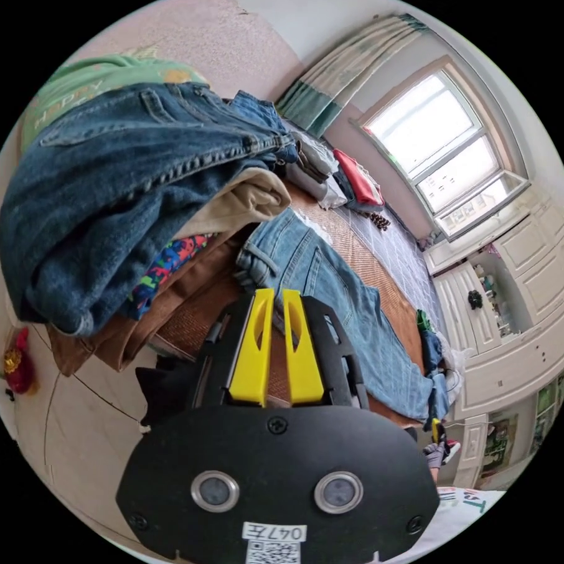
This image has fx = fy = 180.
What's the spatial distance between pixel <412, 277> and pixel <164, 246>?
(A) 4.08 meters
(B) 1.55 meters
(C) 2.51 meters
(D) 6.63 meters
C
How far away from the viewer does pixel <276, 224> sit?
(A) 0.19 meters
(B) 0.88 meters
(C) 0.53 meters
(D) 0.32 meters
C
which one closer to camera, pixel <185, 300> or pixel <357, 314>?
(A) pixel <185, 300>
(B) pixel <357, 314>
A
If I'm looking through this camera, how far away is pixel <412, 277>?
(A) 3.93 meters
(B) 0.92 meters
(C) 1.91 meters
C
